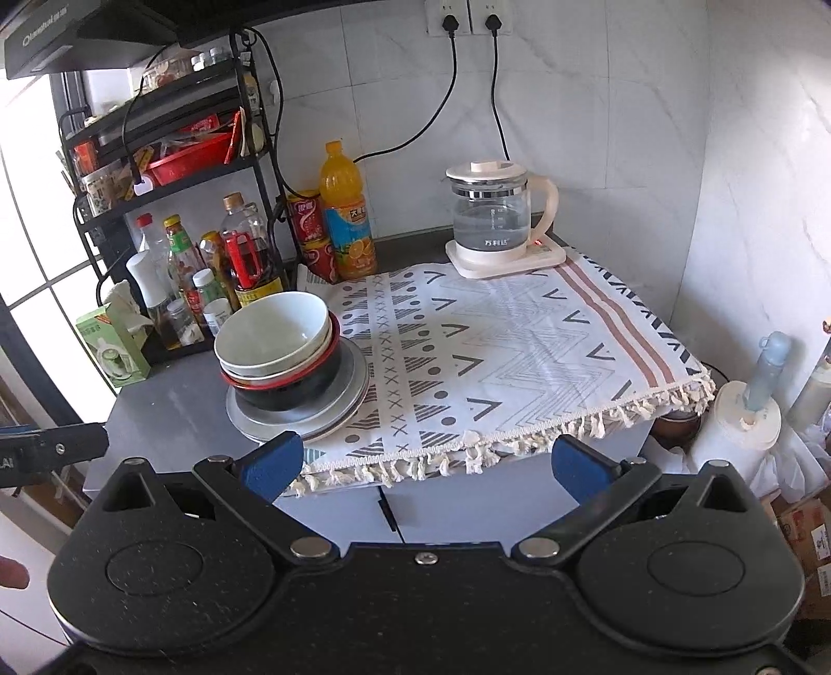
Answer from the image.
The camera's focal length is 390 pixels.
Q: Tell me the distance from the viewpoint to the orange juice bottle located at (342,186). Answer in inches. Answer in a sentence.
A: In camera coordinates, the orange juice bottle located at (342,186) has a depth of 25.8 in.
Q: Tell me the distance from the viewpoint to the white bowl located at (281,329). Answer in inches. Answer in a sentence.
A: In camera coordinates, the white bowl located at (281,329) has a depth of 19.7 in.
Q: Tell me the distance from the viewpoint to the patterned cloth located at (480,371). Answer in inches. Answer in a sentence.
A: In camera coordinates, the patterned cloth located at (480,371) has a depth of 20.9 in.
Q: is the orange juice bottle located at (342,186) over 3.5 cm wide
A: yes
